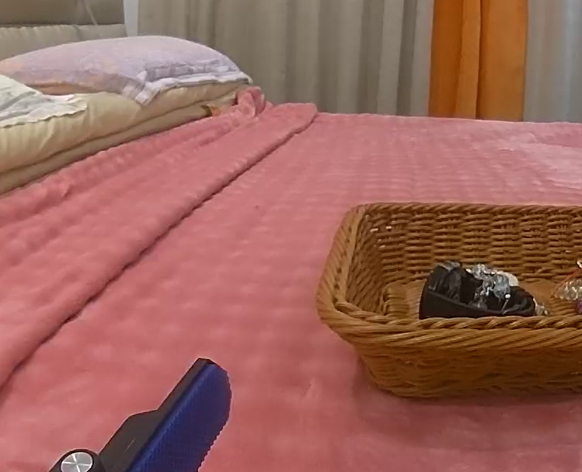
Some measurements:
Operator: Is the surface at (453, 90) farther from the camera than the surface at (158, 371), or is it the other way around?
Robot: surface at (453, 90)
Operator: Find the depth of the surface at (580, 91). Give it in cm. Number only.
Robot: 175.6
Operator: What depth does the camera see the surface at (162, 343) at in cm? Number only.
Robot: 30.6
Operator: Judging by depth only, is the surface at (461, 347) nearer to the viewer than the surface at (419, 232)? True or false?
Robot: true
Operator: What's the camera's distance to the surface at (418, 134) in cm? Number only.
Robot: 105.0
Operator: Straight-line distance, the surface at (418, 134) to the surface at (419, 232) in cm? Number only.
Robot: 74.8
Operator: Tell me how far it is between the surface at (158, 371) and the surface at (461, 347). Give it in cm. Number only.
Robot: 18.1
